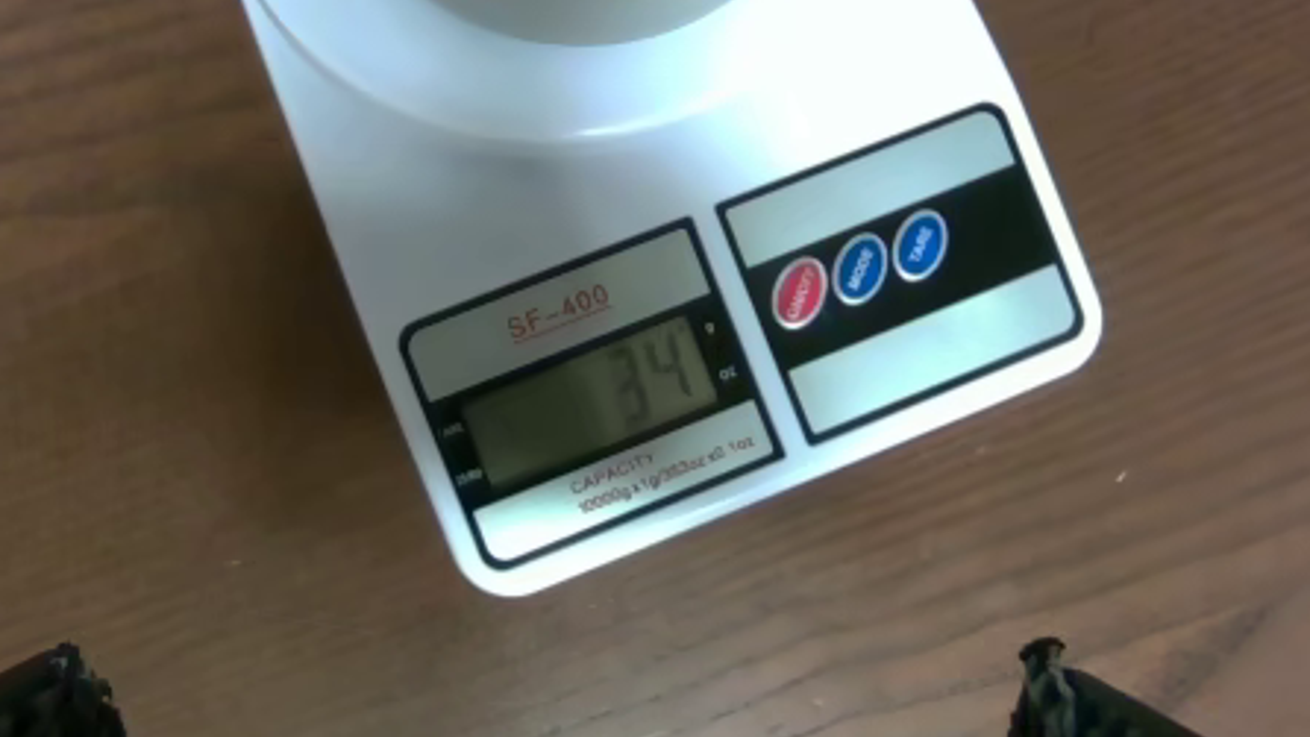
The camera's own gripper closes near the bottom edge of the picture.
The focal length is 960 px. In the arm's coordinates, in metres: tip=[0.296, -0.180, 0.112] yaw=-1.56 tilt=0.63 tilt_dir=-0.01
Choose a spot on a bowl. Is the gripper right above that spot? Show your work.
Bowl: pixel (583, 7)
Spot straight below the gripper: (557, 633)
Gap right in the image ≈ 0.003 m
Gap up in the image ≈ 0.114 m
Image right, in the arm's axes = (cos(yaw), sin(yaw)) = (cos(-1.56), sin(-1.56)) = (0.011, -1.000)
Image up, in the arm's axes = (-sin(yaw), cos(yaw)) = (1.000, 0.011)
Move = gap right · image right + gap up · image up = 0.003 · (0.011, -1.000) + 0.114 · (1.000, 0.011) = (0.114, -0.002) m
New position = tip + move = (0.296, -0.180) + (0.114, -0.002) = (0.410, -0.182) m
Length of the move = √(0.114² + (-0.002)²) = 0.114 m
Lined up (within 0.02 m)? 0.114 ≥ 0.02, so no
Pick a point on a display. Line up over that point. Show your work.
Display: pixel (630, 386)
Spot straight below the gripper: (557, 633)
Gap right in the image ≈ 0.015 m
Gap up in the image ≈ 0.053 m
Image right, in the arm's axes = (cos(yaw), sin(yaw)) = (cos(-1.56), sin(-1.56)) = (0.011, -1.000)
Image up, in the arm's axes = (-sin(yaw), cos(yaw)) = (1.000, 0.011)
Move = gap right · image right + gap up · image up = 0.015 · (0.011, -1.000) + 0.053 · (1.000, 0.011) = (0.053, -0.014) m
New position = tip + move = (0.296, -0.180) + (0.053, -0.014) = (0.349, -0.194) m
Length of the move = √(0.053² + (-0.014)²) = 0.055 m
Already lined up (within 0.02 m)? 0.055 ≥ 0.02, so no
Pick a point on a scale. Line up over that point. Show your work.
Scale: pixel (709, 251)
Spot straight below the gripper: (557, 633)
Gap right in the image ≈ 0.032 m
Gap up in the image ≈ 0.082 m
Image right, in the arm's axes = (cos(yaw), sin(yaw)) = (cos(-1.56), sin(-1.56)) = (0.011, -1.000)
Image up, in the arm's axes = (-sin(yaw), cos(yaw)) = (1.000, 0.011)
Move = gap right · image right + gap up · image up = 0.032 · (0.011, -1.000) + 0.082 · (1.000, 0.011) = (0.082, -0.031) m
New position = tip + move = (0.296, -0.180) + (0.082, -0.031) = (0.378, -0.211) m
Length of the move = √(0.082² + (-0.031)²) = 0.088 m
Already lined up (within 0.02 m)? 0.088 ≥ 0.02, so no
